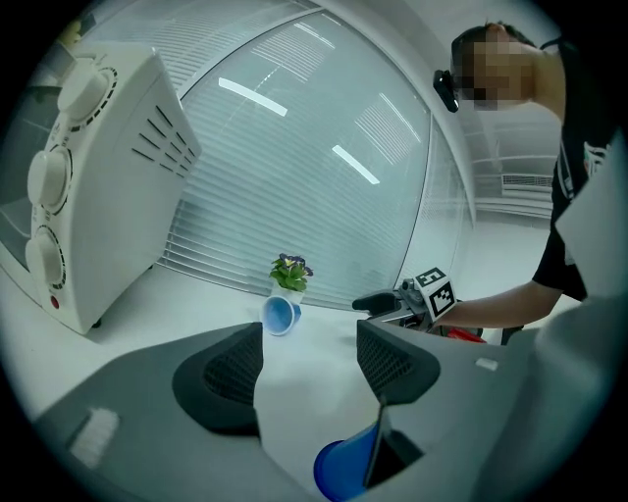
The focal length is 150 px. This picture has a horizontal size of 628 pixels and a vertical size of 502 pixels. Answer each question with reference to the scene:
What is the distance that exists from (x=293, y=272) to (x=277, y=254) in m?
0.121

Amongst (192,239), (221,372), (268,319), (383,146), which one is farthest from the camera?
(383,146)

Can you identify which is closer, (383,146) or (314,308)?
(314,308)

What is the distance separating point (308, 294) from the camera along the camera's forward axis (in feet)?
1.656

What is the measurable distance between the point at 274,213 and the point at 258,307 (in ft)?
0.845

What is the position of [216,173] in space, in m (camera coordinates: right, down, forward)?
(-0.257, -0.201, 0.317)

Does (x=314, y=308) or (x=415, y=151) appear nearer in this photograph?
(x=314, y=308)

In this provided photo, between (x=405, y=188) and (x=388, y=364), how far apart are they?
32.38 inches

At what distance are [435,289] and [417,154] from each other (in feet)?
2.870

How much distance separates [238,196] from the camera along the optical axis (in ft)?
1.169

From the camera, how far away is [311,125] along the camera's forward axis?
1.314 ft

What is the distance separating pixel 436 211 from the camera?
0.880m

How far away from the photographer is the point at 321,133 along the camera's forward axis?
1.384 feet

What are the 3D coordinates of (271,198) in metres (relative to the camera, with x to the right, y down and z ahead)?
(-0.125, -0.147, 0.398)

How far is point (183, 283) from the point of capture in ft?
0.848

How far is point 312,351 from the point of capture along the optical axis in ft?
0.816

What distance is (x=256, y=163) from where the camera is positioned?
1.177 ft

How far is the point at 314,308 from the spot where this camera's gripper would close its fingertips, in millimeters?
391

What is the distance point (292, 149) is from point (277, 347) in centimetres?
50.5

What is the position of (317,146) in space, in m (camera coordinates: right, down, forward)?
(0.006, -0.340, 0.426)

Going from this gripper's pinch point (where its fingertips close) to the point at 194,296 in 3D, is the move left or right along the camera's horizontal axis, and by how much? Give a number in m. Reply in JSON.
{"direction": "left", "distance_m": 0.251}

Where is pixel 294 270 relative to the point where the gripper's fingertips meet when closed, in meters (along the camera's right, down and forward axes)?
(-0.056, -0.007, 0.229)

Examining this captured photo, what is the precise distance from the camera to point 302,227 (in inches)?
17.97

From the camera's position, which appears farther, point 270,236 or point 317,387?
point 270,236

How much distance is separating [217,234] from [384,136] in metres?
0.770

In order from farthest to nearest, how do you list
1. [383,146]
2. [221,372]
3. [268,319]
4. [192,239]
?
[383,146]
[192,239]
[268,319]
[221,372]

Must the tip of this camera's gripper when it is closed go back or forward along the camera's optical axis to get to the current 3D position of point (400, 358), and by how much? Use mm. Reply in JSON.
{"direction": "back", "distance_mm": 61}
